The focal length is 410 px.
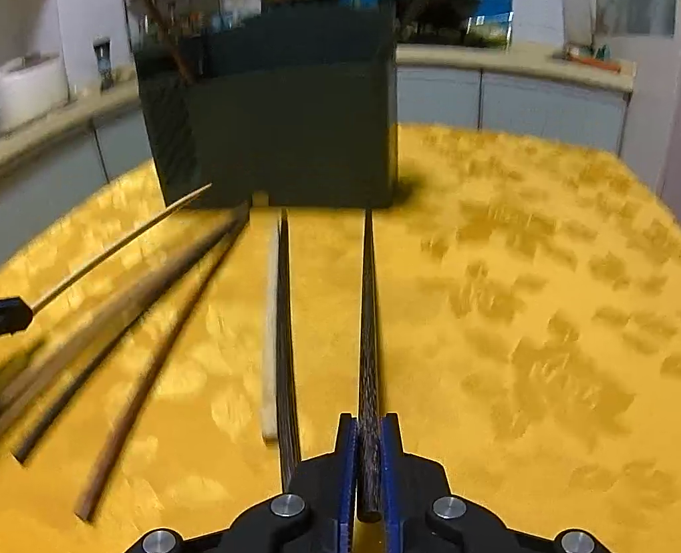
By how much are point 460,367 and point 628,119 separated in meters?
0.997

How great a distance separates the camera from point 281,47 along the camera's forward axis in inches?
11.73

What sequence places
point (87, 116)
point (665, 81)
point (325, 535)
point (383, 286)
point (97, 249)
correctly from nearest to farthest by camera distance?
point (325, 535)
point (383, 286)
point (97, 249)
point (665, 81)
point (87, 116)

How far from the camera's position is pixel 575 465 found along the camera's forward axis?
0.127 meters

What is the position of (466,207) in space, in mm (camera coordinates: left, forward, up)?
(-101, 321, 58)

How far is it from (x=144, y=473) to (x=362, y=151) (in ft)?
0.811

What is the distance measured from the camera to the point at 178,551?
0.187ft

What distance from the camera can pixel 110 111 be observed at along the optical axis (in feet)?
2.704

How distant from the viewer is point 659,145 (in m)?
0.625

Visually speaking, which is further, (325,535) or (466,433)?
(466,433)

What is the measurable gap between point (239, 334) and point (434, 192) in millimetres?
221

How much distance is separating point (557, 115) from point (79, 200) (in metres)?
1.144

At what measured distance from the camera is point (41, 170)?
672 mm

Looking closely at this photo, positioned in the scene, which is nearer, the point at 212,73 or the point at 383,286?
the point at 383,286

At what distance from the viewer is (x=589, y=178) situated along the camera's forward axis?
0.385 m

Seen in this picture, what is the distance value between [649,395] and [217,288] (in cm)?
24.9

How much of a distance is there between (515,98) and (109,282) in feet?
3.194

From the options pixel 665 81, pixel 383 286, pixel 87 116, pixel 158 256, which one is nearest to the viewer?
pixel 383 286

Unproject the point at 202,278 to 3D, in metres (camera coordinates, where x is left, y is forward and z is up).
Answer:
(0.089, 0.256, 0.000)

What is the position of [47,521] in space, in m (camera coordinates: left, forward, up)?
(0.128, 0.117, -0.097)

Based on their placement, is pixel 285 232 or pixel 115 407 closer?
pixel 115 407

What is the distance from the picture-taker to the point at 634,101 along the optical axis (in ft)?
2.444

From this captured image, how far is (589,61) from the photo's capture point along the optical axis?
82.8 cm
